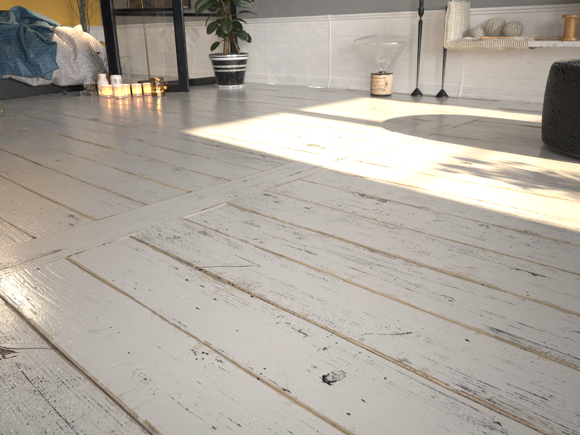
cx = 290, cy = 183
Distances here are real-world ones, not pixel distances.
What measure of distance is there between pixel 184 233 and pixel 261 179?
49 cm

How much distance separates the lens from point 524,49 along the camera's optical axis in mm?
2957

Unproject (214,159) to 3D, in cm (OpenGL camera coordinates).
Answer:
(-29, 9, -195)

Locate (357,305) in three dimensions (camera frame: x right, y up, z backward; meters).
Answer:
(0.12, -0.22, -0.90)

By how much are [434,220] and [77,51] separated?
153 inches

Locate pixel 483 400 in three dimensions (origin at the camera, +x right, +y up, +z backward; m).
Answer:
(0.26, -0.29, -0.66)

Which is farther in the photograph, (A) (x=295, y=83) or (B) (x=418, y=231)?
(A) (x=295, y=83)

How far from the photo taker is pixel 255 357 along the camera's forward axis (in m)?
0.76

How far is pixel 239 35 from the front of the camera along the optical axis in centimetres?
433

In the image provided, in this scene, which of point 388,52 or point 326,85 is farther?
point 326,85

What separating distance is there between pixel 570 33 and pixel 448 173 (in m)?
1.72

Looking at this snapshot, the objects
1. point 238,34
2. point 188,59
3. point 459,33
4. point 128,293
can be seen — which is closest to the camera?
point 128,293

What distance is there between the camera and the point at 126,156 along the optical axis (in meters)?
2.04

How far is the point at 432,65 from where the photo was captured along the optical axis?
12.1ft

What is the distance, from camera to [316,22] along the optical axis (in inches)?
169

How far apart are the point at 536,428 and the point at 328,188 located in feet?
3.31

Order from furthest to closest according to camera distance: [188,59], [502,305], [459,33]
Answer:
1. [188,59]
2. [459,33]
3. [502,305]

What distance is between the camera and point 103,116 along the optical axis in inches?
120

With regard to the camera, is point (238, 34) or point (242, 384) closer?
point (242, 384)

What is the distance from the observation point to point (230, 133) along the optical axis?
96.1 inches

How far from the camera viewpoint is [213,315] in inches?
34.5

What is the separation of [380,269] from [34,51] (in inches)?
154

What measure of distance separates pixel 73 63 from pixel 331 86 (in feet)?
7.25
